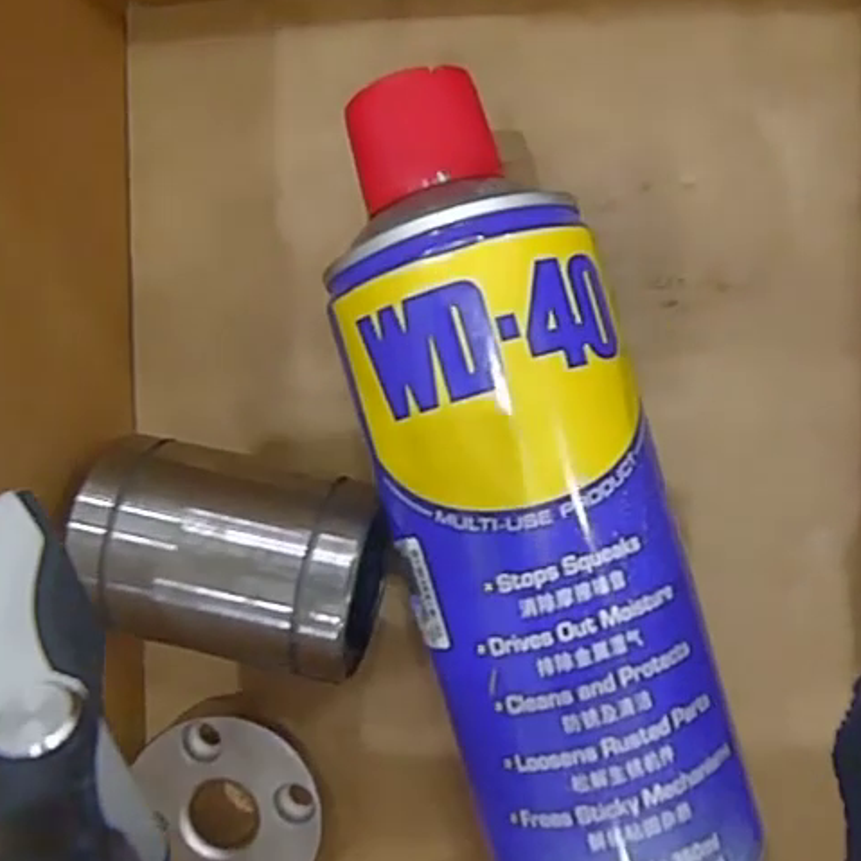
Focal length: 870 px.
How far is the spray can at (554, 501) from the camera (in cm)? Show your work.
Real size ≈ 6.0 cm
Opposite edges: (396, 546), (661, 471)
Size in pixels = √((661 − 396)² + (546 − 471)²) = 275 px
Depth = focal length × real size / size in pixels = 870 × 6.0 / 275 = 19.0 cm
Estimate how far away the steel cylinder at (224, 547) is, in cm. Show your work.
Real size ≈ 4.9 cm
Opposite edges: (201, 653), (245, 459)
Size in pixels = √((245 − 201)² + (653 − 459)²) = 199 px
Depth = focal length × real size / size in pixels = 870 × 4.9 / 199 = 21.4 cm
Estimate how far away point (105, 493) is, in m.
0.208
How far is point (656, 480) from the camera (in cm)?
19.1
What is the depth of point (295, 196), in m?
0.239
